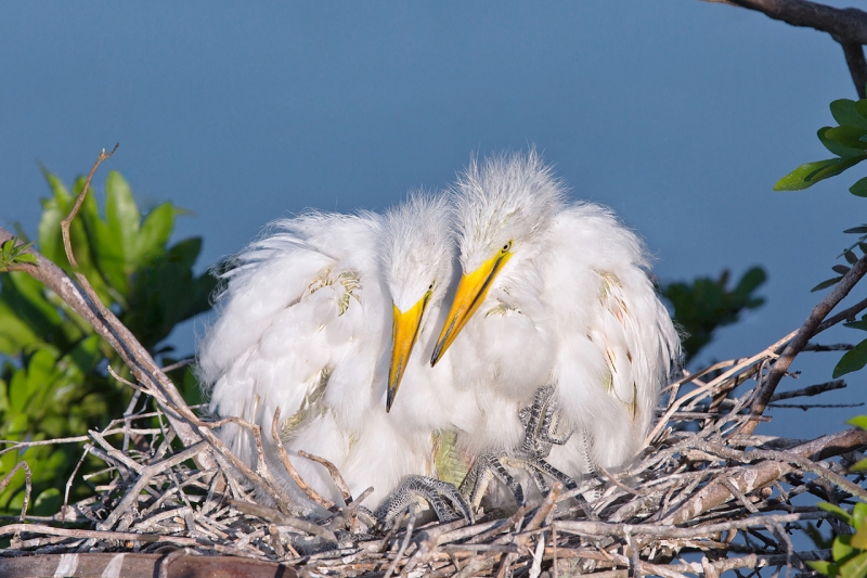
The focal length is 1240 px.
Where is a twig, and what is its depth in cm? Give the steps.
Location: (78, 206)
Edge pixels: (66, 257), (103, 149)
Size in the image = sqrt((103 - 66)^2 + (257 - 149)^2) = 114 px
Real size ≈ 6.0 cm
Depth = focal length * real size / size in the image = 1240 * 6.0 / 114 = 65.3 cm
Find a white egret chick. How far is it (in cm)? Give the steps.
Location: (555, 317)
Edge pixels: (496, 157), (607, 466)
Size in the image = sqrt((607 - 496)^2 + (466 - 157)^2) = 328 px
Real size ≈ 19.4 cm
Depth = focal length * real size / size in the image = 1240 * 19.4 / 328 = 73.3 cm
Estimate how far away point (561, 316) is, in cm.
72.3
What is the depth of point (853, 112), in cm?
62.6
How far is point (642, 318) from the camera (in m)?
0.74
